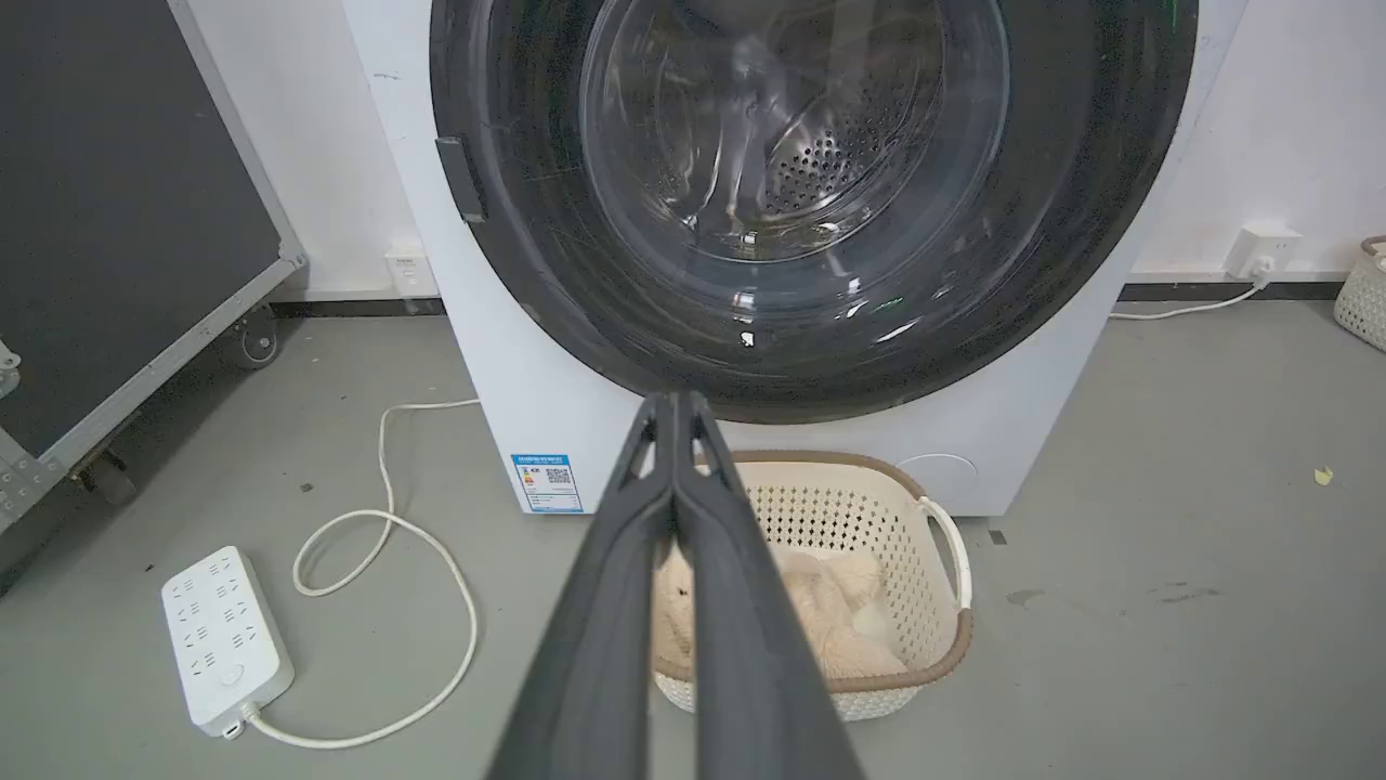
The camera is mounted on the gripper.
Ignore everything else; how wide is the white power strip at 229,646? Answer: 10.8 cm
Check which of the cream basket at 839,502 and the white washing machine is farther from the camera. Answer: the cream basket
